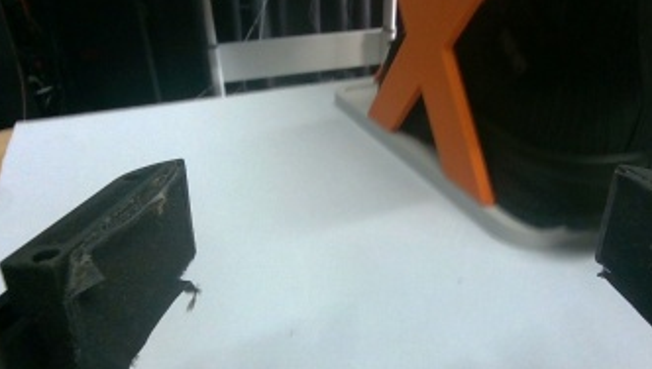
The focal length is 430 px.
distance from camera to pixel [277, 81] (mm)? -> Looks like 1939 mm.
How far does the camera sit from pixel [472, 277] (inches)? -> Depth: 8 in.
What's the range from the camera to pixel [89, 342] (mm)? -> Somewhere near 65 mm.
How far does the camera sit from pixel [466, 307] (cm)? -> 18 cm from the camera.
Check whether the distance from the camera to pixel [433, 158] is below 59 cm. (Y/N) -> Y
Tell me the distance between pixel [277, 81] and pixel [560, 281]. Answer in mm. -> Close to 1849 mm.
